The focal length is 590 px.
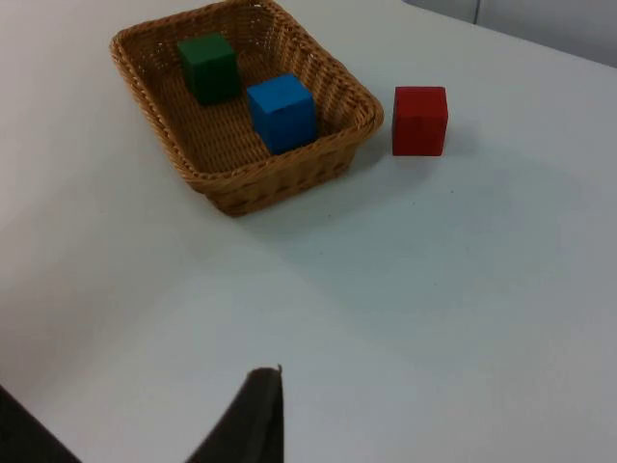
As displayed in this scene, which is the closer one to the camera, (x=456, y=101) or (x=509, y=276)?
(x=509, y=276)

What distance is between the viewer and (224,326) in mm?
465

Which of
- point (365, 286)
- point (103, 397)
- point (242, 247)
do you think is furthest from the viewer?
point (242, 247)

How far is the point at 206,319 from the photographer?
46.9 cm

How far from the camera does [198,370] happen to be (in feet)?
1.440

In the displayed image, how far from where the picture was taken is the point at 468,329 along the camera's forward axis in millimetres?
454

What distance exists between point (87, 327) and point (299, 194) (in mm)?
222

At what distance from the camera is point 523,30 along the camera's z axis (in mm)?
750

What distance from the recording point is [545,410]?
0.409 metres

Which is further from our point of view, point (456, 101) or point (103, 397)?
point (456, 101)

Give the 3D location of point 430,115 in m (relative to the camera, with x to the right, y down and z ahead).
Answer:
(0.115, -0.125, 0.553)

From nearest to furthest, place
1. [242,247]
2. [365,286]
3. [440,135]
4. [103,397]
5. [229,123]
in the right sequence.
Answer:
[103,397] → [365,286] → [242,247] → [440,135] → [229,123]

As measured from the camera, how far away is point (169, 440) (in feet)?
1.329

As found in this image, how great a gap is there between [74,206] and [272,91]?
217 mm

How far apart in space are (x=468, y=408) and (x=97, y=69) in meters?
0.575

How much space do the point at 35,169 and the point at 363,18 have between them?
0.446 metres

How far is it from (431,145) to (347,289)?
0.615 feet

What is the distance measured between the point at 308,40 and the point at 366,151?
135 millimetres

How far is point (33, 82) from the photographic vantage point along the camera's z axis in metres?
0.702

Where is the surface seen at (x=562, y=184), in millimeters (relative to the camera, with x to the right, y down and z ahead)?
(239, -60, 555)

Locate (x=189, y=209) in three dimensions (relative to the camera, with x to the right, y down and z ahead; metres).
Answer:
(-0.111, -0.036, 0.553)

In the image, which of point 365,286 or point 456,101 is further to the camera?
point 456,101

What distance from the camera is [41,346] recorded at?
1.505 feet
